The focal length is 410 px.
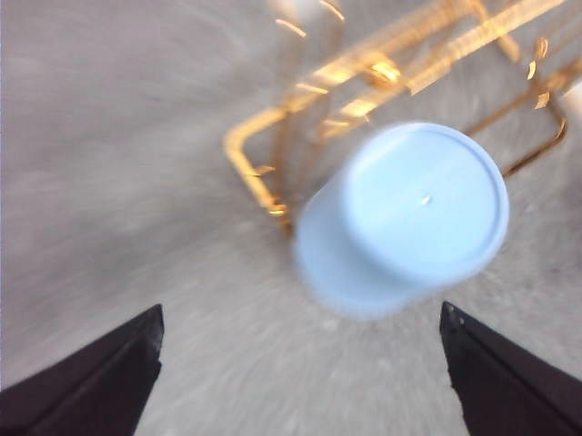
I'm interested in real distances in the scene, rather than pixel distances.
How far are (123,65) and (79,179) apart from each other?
0.088 metres

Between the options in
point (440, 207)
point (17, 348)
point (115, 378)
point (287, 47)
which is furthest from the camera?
point (287, 47)

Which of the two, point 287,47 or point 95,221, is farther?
point 287,47

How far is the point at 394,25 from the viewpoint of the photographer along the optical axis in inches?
12.89

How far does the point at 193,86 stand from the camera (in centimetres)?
30.1

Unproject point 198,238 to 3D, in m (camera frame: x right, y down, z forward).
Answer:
(-0.071, 0.014, 0.282)

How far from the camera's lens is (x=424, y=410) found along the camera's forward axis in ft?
0.912

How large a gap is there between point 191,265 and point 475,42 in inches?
10.97

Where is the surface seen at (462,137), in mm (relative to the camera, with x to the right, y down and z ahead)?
(56, -28, 146)

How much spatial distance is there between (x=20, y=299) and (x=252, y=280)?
5.74 inches

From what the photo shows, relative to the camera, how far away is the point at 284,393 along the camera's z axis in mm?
270

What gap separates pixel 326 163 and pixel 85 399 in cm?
23.7

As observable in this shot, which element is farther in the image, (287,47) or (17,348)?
(287,47)

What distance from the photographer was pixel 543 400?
0.079 m

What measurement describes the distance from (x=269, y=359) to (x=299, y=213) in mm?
100

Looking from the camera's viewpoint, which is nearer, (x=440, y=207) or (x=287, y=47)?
(x=440, y=207)

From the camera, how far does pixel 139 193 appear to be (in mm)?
283

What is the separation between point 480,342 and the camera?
101mm

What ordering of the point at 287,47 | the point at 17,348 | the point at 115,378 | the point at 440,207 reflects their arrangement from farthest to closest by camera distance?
the point at 287,47
the point at 17,348
the point at 440,207
the point at 115,378

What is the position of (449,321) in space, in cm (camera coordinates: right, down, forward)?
(4.1, 2.9, 11.7)

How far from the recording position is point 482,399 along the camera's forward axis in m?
0.101

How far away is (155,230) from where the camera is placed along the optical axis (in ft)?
0.917
